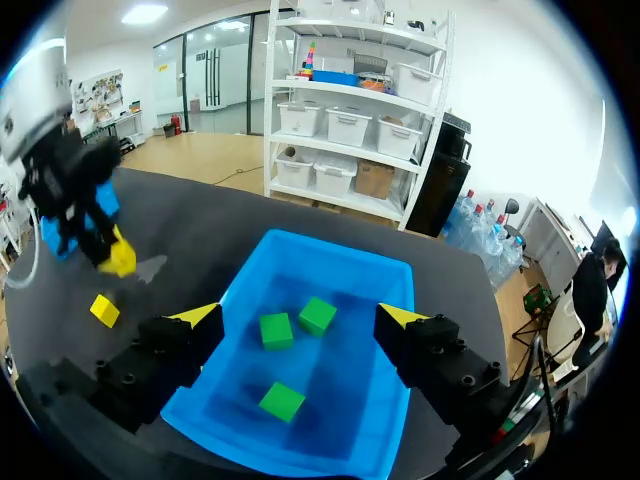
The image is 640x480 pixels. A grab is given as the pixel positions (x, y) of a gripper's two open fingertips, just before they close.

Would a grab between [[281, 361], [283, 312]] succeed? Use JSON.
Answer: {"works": true}

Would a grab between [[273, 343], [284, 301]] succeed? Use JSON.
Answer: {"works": false, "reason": "finger_hits_object"}

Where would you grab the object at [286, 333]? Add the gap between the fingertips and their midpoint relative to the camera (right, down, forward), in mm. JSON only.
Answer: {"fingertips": [[271, 365], [281, 308]], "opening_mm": 70, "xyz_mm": [-33, 110, 207]}

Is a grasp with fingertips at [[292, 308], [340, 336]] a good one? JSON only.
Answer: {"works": true}

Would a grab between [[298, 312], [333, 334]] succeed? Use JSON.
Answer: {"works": true}

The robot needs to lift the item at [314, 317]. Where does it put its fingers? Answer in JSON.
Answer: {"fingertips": [[296, 311], [336, 332]]}

